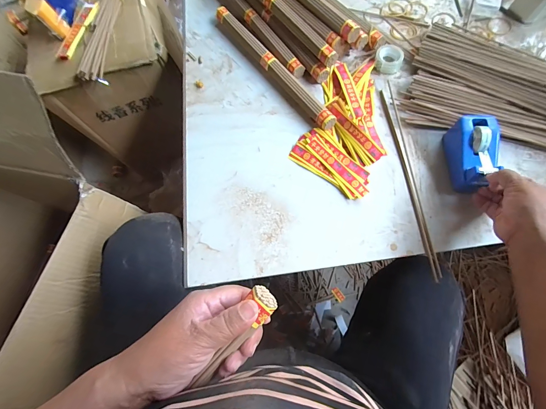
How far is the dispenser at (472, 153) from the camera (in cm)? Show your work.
Edges: (471, 114), (471, 192)
Actual size ≈ 11.0 cm
Size in pixels = 192 - 114 = 78 px
Focal length ≈ 280 px
Depth = focal length * actual size / size in pixels = 280 * 11.0 / 78 = 39.5 cm
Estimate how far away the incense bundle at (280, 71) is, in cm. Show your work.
Edges: (216, 11), (332, 127)
Actual size ≈ 28.6 cm
Size in pixels = sqrt((332 - 216)^2 + (127 - 11)^2) = 164 px
Depth = focal length * actual size / size in pixels = 280 * 28.6 / 164 = 48.8 cm
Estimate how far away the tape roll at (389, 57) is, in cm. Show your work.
Edges: (389, 44), (389, 75)
Actual size ≈ 5.4 cm
Size in pixels = 75 - 44 = 31 px
Depth = focal length * actual size / size in pixels = 280 * 5.4 / 31 = 48.8 cm
